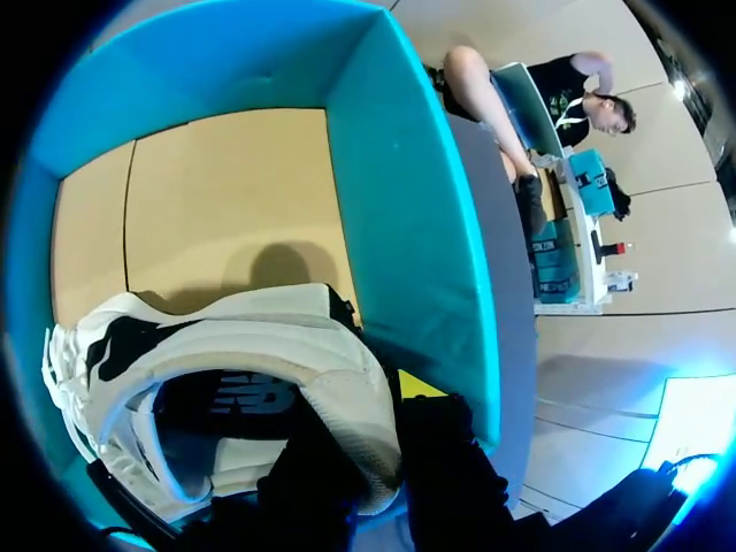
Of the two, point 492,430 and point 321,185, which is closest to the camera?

point 492,430

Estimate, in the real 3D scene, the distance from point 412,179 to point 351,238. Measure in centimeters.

~9.2 centimetres

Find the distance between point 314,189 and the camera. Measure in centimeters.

~19.9 centimetres

